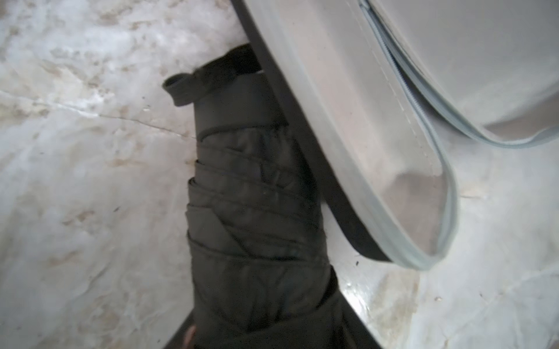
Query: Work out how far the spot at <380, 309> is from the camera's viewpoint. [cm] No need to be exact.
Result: 10
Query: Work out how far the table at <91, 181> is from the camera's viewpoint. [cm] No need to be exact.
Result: 10
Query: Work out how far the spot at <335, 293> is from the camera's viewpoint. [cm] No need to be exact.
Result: 7
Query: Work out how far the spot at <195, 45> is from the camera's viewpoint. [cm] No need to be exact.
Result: 11
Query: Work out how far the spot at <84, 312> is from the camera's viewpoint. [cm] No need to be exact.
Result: 9
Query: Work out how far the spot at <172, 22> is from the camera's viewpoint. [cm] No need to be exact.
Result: 11
